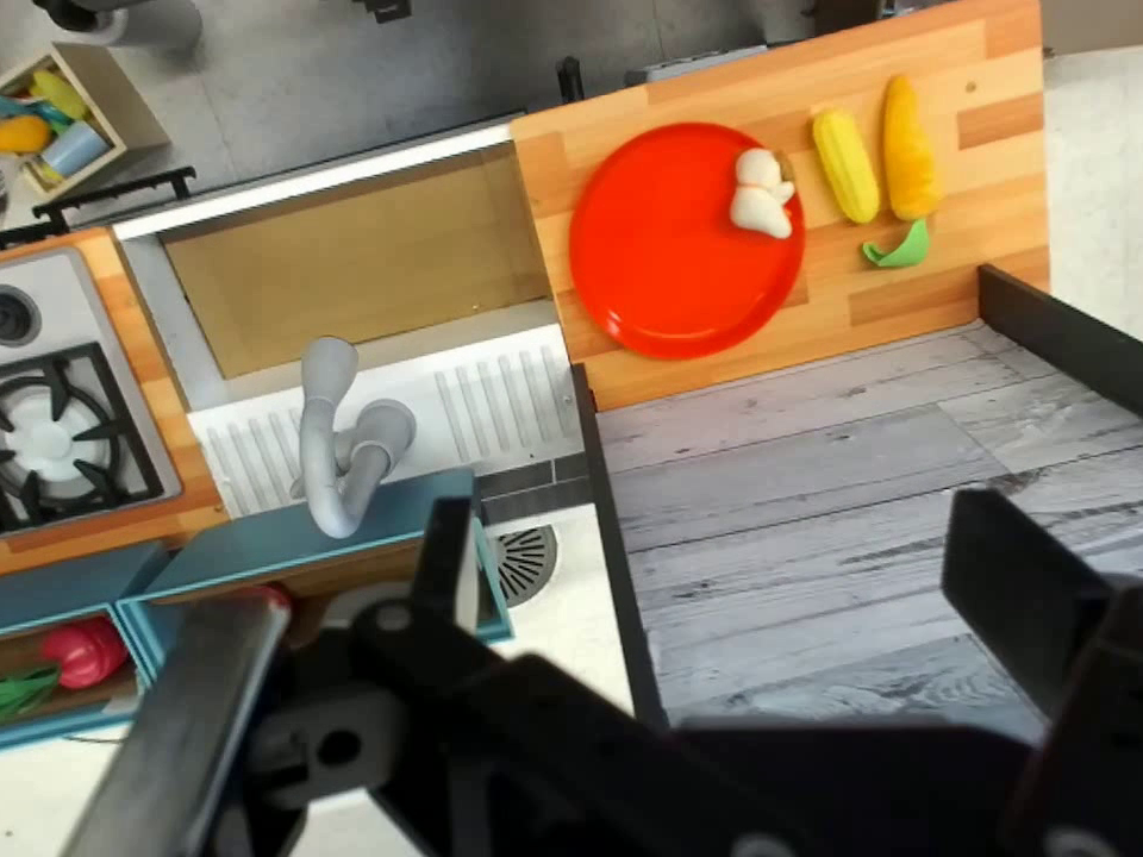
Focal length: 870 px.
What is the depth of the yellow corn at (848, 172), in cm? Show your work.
Real span ≈ 8.7 cm
Opposite edges: (827, 108), (866, 223)
Apparent span = √((866 − 827)² + (223 − 108)²) = 121 px
Depth = focal length × real span ÷ apparent span = 870 × 8.7 ÷ 121 = 62.6 cm
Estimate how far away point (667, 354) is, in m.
0.687
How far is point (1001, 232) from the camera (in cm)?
67.1
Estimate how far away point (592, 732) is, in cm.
8.5
